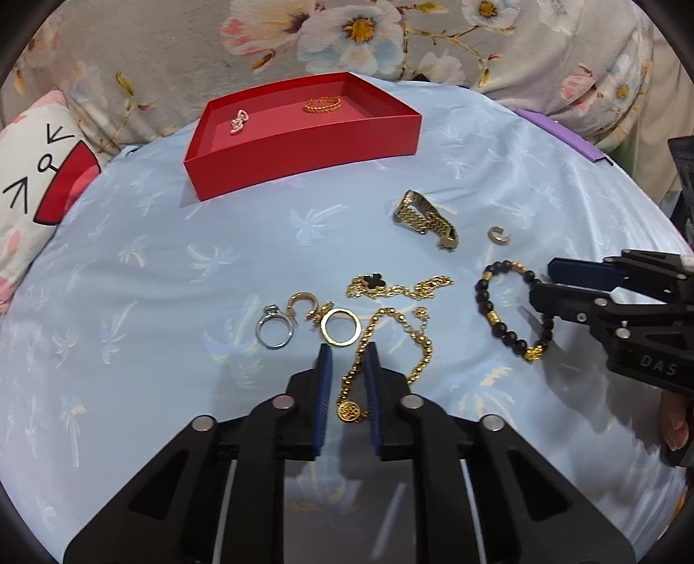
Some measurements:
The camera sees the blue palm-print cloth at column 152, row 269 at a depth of 171 millimetres.
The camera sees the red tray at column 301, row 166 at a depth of 240 millimetres.
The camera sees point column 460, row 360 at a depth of 122 millimetres.
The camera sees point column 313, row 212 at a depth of 202 millimetres.
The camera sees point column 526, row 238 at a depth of 180 millimetres.
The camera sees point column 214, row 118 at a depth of 338 millimetres.
